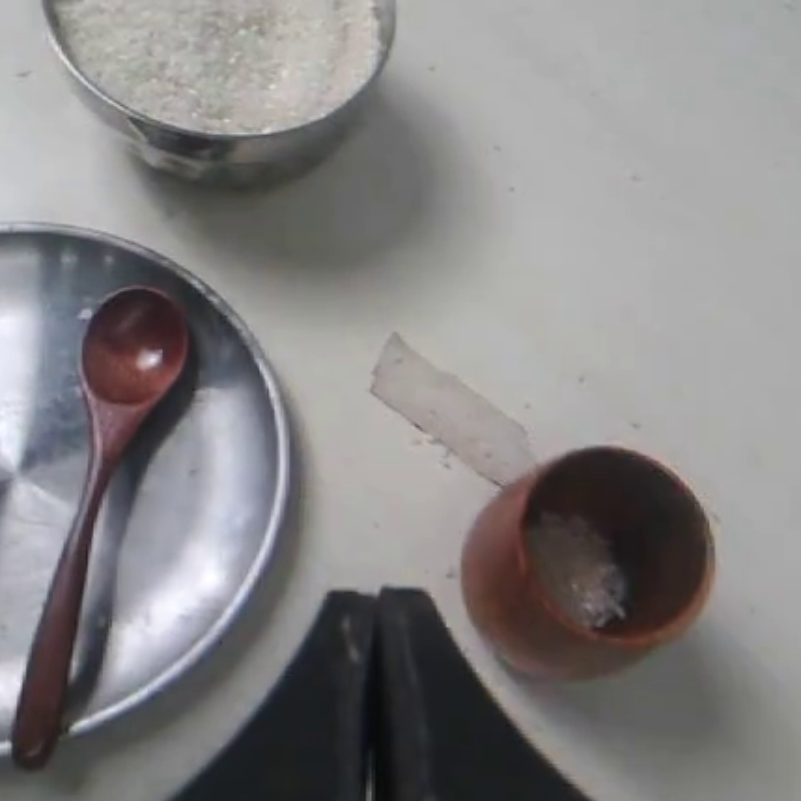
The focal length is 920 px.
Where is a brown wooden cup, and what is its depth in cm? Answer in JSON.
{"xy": [633, 499], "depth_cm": 32.0}
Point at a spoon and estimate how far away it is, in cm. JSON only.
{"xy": [135, 340], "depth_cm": 36.6}
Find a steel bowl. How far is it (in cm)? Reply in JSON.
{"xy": [219, 159], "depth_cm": 35.2}
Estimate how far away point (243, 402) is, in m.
0.364
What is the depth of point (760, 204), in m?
0.455
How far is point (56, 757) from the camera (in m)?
0.311
